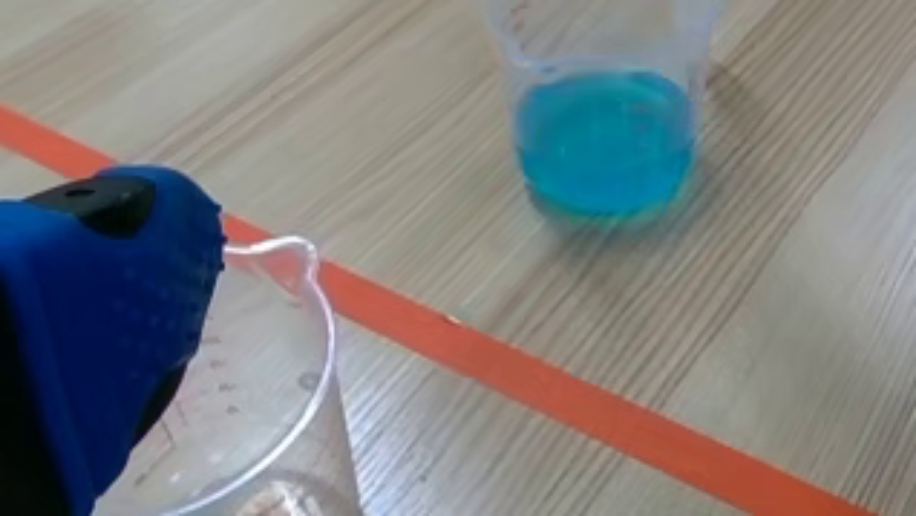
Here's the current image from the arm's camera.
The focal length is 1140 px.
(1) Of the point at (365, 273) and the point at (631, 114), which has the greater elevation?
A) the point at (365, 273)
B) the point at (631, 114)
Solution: B
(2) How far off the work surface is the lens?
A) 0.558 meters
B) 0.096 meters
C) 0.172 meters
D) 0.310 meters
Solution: D
